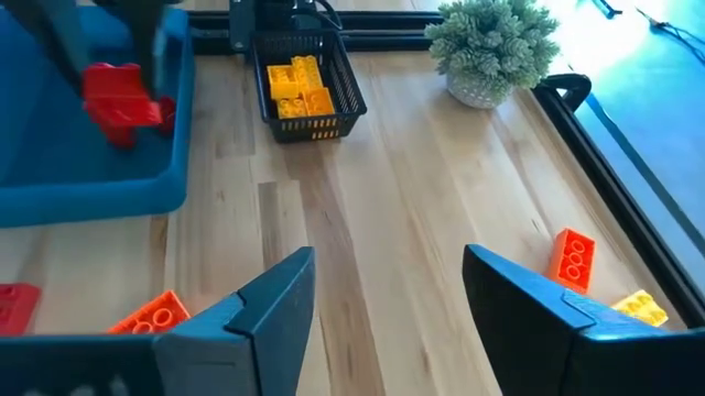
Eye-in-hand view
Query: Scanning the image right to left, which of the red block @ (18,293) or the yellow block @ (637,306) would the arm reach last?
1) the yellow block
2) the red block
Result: 2)
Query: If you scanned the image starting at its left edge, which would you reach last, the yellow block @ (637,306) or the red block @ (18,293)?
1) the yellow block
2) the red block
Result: 1)
